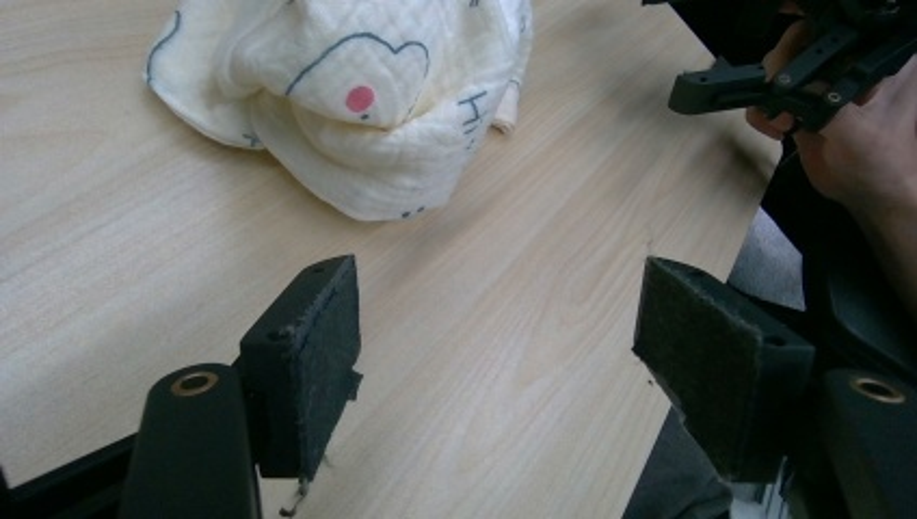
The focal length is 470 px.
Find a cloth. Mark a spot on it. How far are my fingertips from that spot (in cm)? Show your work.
Where the fingertips would meet: at (498, 290), depth ≈ 11.4 cm
Cloth: at (355, 85), depth ≈ 12.7 cm
Forward = object depth − fingertip depth = 12.7 − 11.4 = 1.3 cm
Right of the fingertips ≈ -3.8 cm
Down from the fingertips ≈ -5.5 cm
Straight-line distance = √(forward² + right² + down²) = √(1.3² + (-3.8)² + (-5.5)²) = 6.8 cm
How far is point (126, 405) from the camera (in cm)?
13.4
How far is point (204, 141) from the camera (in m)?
0.172
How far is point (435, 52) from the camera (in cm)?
14.4
